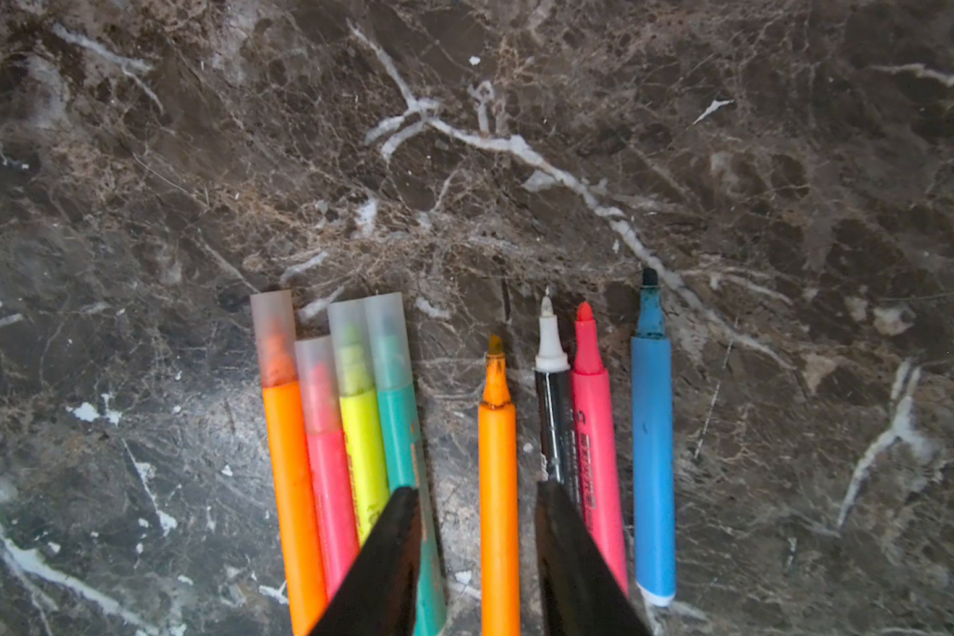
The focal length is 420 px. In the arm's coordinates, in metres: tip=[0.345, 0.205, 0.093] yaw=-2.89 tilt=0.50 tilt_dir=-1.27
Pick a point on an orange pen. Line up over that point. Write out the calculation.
Orange pen: at (497, 410)
Where the gripper would land: (484, 415)
Error right in the image ≈ 0.006 m
Error up in the image ≈ 0.002 m
Image right, in the arm's axes = (cos(yaw), sin(yaw)) = (cos(-2.89), sin(-2.89)) = (-0.969, -0.249)
Image up, in the arm's axes = (-sin(yaw), cos(yaw)) = (0.249, -0.969)
Move = error right × image right + error up × image up = 0.006 × (-0.969, -0.249) + 0.002 × (0.249, -0.969) = (-0.005, -0.003) m
Goal = tip + move = (0.345, 0.205) + (-0.005, -0.003) = (0.340, 0.202) m
Distance to move = √((-0.005)² + (-0.003)²) = 0.006 m
Lined up already (within 0.02 m)? 0.006 < 0.02, so yes
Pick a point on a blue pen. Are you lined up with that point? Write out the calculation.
Blue pen: at (649, 343)
Where the gripper would land: (484, 415)
Error right in the image ≈ 0.065 m
Error up in the image ≈ 0.027 m
Image right, in the arm's axes = (cos(yaw), sin(yaw)) = (cos(-2.89), sin(-2.89)) = (-0.969, -0.249)
Image up, in the arm's axes = (-sin(yaw), cos(yaw)) = (0.249, -0.969)
Move = error right × image right + error up × image up = 0.065 × (-0.969, -0.249) + 0.027 × (0.249, -0.969) = (-0.056, -0.042) m
Goal = tip + move = (0.345, 0.205) + (-0.056, -0.042) = (0.289, 0.163) m
Distance to move = √((-0.056)² + (-0.042)²) = 0.070 m
Lined up (within 0.02 m)? 0.070 ≥ 0.02, so no
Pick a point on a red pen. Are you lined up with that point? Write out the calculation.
Red pen: at (592, 379)
Where the gripper would land: (484, 415)
Error right in the image ≈ 0.042 m
Error up in the image ≈ 0.014 m
Image right, in the arm's axes = (cos(yaw), sin(yaw)) = (cos(-2.89), sin(-2.89)) = (-0.969, -0.249)
Image up, in the arm's axes = (-sin(yaw), cos(yaw)) = (0.249, -0.969)
Move = error right × image right + error up × image up = 0.042 × (-0.969, -0.249) + 0.014 × (0.249, -0.969) = (-0.037, -0.024) m
Goal = tip + move = (0.345, 0.205) + (-0.037, -0.024) = (0.308, 0.181) m
Distance to move = √((-0.037)² + (-0.024)²) = 0.044 m
Lined up (within 0.02 m)? 0.044 ≥ 0.02, so no
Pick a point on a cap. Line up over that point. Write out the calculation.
Cap: at (275, 330)
Where the gripper would land: (484, 415)
Error right in the image ≈ -0.085 m
Error up in the image ≈ 0.030 m
Image right, in the arm's axes = (cos(yaw), sin(yaw)) = (cos(-2.89), sin(-2.89)) = (-0.969, -0.249)
Image up, in the arm's axes = (-sin(yaw), cos(yaw)) = (0.249, -0.969)
Move = error right × image right + error up × image up = -0.085 × (-0.969, -0.249) + 0.030 × (0.249, -0.969) = (0.090, -0.008) m
Goal = tip + move = (0.345, 0.205) + (0.090, -0.008) = (0.435, 0.197) m
Distance to move = √(0.090² + (-0.008)²) = 0.090 m
Lined up already (within 0.02 m)? 0.090 ≥ 0.02, so no
